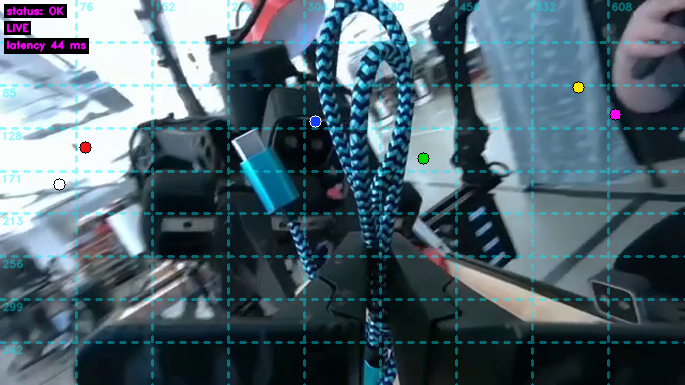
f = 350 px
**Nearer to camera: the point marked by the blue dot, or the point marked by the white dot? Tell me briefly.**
Looks like the point marked by the blue dot.

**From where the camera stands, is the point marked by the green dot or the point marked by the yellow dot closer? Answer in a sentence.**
That would be the point marked by the yellow dot.

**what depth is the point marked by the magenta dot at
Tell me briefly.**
2.06 m from the camera.

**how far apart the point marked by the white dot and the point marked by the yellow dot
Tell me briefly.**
About 5.54 m, straight-line.

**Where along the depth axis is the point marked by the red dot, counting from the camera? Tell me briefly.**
About 4.34 m from the camera.

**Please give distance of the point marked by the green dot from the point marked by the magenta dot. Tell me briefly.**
Around 2.28 m, point to point.

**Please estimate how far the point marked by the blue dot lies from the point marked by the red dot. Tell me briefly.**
Just about 5.28 m.

